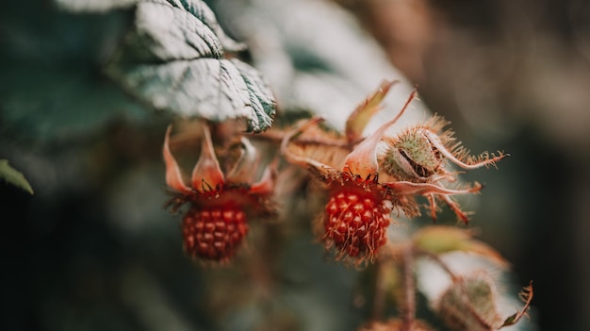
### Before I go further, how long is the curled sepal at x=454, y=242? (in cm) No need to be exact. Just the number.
2

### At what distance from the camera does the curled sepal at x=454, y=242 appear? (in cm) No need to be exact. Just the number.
18

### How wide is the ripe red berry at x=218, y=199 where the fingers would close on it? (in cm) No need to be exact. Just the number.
2

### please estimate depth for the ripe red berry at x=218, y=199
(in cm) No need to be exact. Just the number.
16

